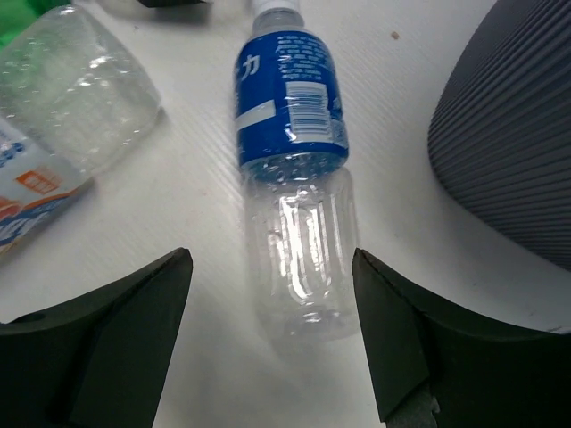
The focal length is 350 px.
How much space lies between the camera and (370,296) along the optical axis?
122mm

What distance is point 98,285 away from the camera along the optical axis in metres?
0.22

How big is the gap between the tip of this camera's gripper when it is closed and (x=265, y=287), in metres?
0.08

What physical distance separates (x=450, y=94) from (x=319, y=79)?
3.63 inches

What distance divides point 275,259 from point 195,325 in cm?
6.5

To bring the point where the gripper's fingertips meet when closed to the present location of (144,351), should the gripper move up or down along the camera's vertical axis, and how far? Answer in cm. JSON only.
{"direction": "down", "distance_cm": 2.3}

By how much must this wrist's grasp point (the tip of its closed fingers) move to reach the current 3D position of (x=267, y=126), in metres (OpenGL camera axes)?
(-0.003, 0.064, -0.029)

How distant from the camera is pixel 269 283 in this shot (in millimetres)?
225

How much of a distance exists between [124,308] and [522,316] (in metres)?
0.25

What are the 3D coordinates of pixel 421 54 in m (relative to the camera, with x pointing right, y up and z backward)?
(0.099, 0.120, -0.253)

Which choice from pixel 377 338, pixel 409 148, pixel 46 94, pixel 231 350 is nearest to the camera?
pixel 377 338

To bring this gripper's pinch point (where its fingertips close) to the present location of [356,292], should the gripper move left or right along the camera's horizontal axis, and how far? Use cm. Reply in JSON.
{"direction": "right", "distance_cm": 3.6}

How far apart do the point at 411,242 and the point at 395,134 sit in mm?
76

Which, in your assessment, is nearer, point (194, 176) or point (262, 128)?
point (262, 128)

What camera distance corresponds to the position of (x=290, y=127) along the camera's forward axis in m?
0.17

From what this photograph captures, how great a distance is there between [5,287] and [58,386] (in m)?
0.20

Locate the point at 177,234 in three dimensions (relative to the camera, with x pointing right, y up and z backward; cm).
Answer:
(-7.0, -1.0, -22.6)

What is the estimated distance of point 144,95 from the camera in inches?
8.10

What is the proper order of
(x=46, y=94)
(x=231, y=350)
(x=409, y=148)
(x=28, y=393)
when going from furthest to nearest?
(x=409, y=148), (x=231, y=350), (x=46, y=94), (x=28, y=393)

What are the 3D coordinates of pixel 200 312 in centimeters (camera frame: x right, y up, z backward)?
(-5.4, -5.9, -22.0)

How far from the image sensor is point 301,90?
17.9 centimetres

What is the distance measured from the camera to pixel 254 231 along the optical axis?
0.23 m

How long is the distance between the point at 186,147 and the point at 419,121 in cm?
16.3

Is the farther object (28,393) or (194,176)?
(194,176)

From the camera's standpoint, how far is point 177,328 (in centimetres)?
13.7

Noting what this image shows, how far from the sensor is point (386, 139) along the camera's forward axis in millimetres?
243

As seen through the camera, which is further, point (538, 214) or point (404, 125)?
point (404, 125)
